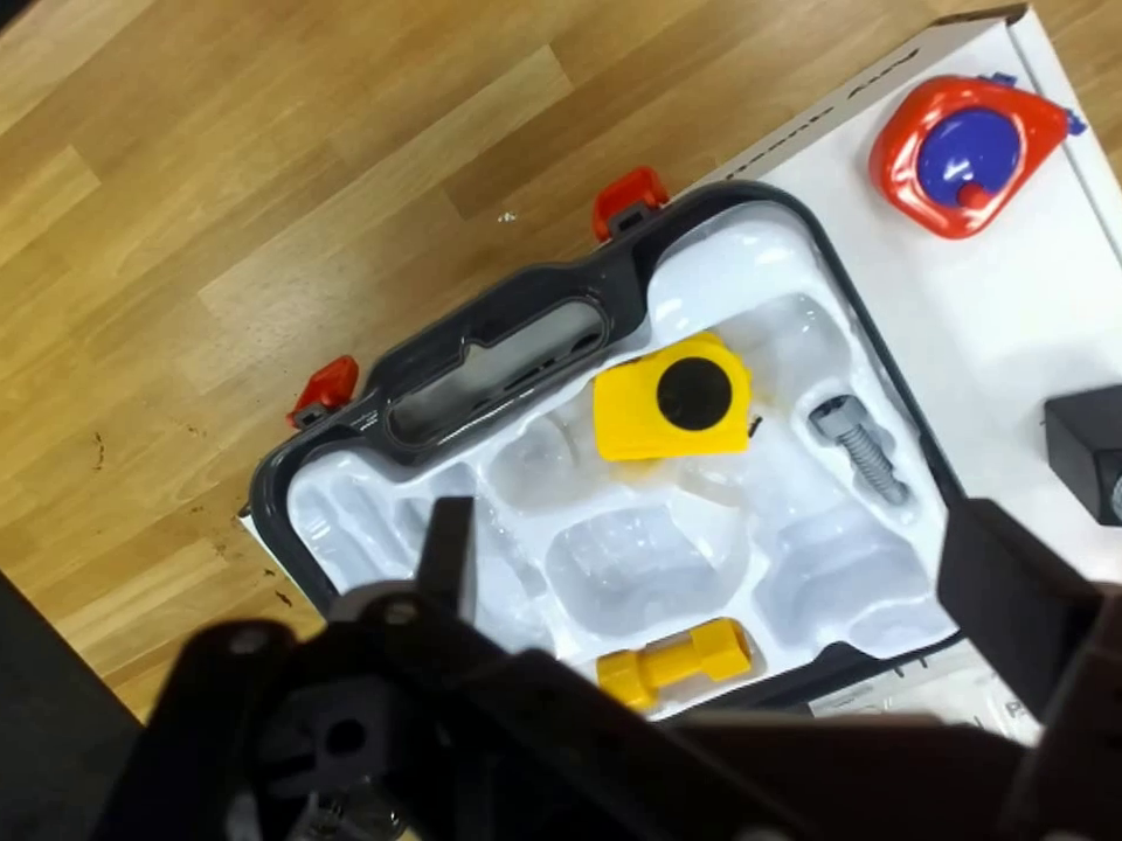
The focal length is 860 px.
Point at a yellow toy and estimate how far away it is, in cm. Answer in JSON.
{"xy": [674, 395], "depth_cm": 34.8}
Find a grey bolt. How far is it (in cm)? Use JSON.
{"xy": [840, 416], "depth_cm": 32.9}
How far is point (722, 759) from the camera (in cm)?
8.7
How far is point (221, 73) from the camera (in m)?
0.474
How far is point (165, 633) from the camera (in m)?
0.622
